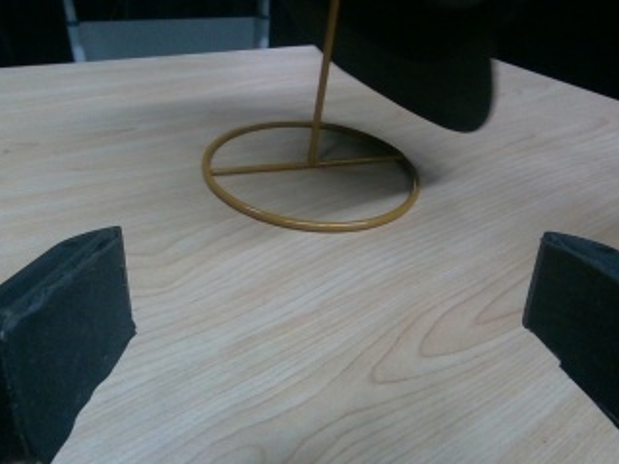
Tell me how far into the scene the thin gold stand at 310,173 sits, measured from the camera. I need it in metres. I'd say 0.31 m.
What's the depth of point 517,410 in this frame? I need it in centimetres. Roughly 17 cm.
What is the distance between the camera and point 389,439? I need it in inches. 6 in, roughly.
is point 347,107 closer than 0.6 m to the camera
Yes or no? Yes.
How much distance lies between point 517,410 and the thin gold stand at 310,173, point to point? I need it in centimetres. The distance is about 20 cm.
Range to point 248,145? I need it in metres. Estimated at 0.34 m.
